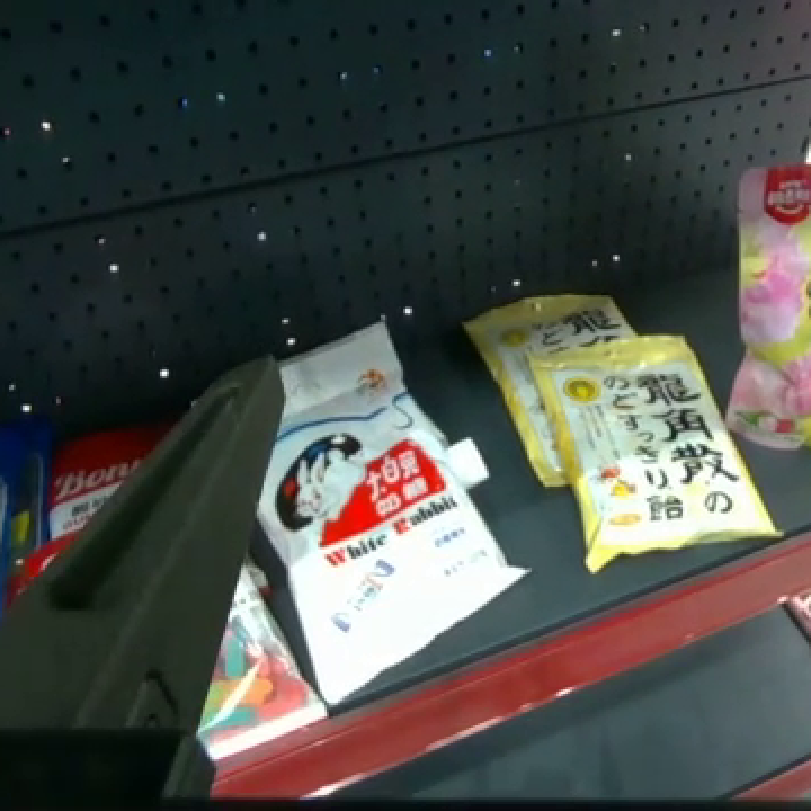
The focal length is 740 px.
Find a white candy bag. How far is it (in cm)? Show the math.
Position in the image: (372, 526)
Endpoints: (277, 552), (448, 455)
Span in the image = sqrt((448 - 277)**2 + (552 - 455)**2) = 197 px
Physical span ~ 12.3 cm
Depth = focal length * physical span / span in the image = 740 * 12.3 / 197 = 46.2 cm
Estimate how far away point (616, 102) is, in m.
0.558
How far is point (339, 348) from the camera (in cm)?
51.8
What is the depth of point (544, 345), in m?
0.594
